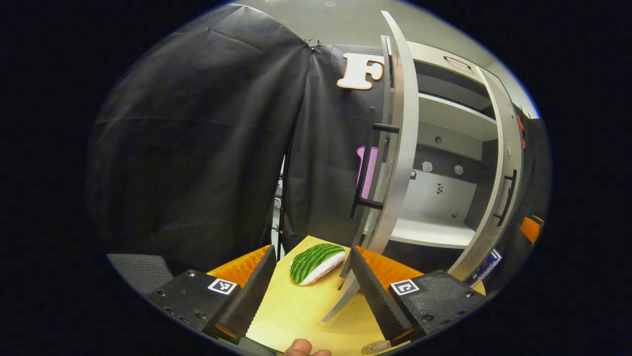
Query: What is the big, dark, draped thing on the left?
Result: A black curtain
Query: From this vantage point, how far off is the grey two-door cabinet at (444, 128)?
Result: 46.4 cm
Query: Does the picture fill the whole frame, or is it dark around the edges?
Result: Dark around the edges
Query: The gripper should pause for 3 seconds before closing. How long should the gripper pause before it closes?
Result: 3 seconds
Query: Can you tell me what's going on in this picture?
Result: A fisheye view shows a gripper's two jaws over a light wooden surface with a green and white object on it, beside an open cabinet and a black curtain.
